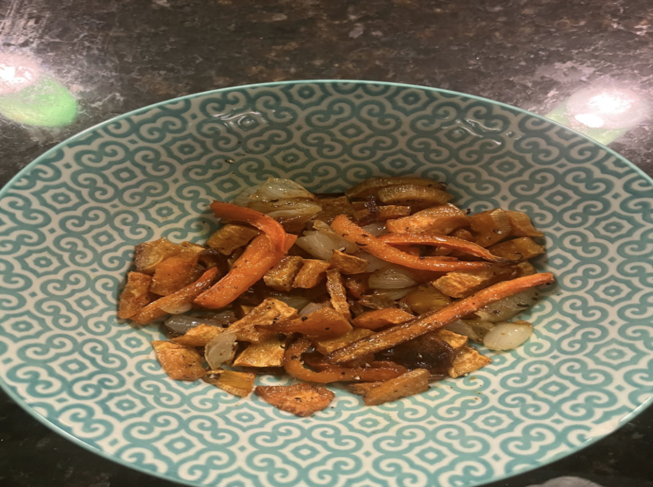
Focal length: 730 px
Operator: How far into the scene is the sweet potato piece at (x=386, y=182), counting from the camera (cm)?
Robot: 31 centimeters.
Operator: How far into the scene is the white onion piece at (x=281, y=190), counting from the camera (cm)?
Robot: 31 centimeters.
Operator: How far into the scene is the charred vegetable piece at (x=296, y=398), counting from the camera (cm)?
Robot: 26 centimeters.
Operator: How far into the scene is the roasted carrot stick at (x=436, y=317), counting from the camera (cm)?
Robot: 28 centimeters.
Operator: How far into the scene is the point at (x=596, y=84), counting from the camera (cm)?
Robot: 39 centimeters.
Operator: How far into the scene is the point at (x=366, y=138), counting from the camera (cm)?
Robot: 31 centimeters.
